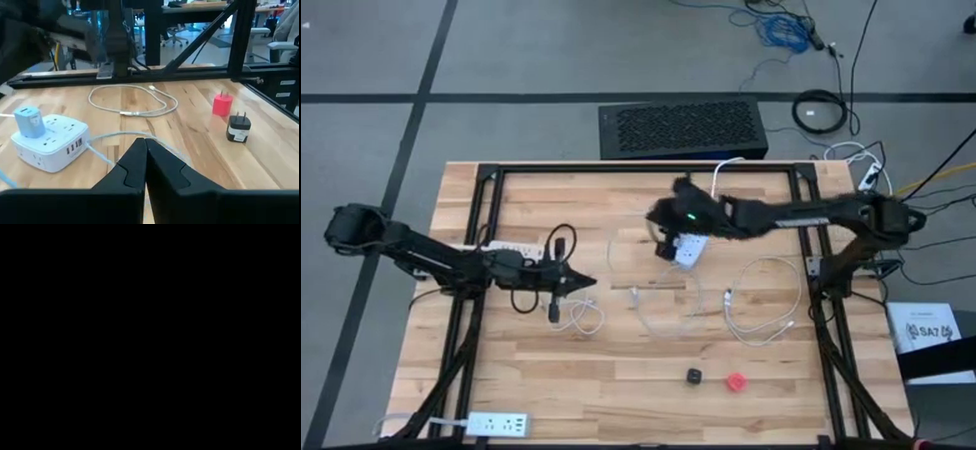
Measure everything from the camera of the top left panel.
Can I get the width of the blue charger at pixel (28, 121)? Report lengths in centimeters.
About 3.7 cm

Depth of the red charger at pixel (221, 103) from the viewer? Report lengths in centimeters.
About 44.7 cm

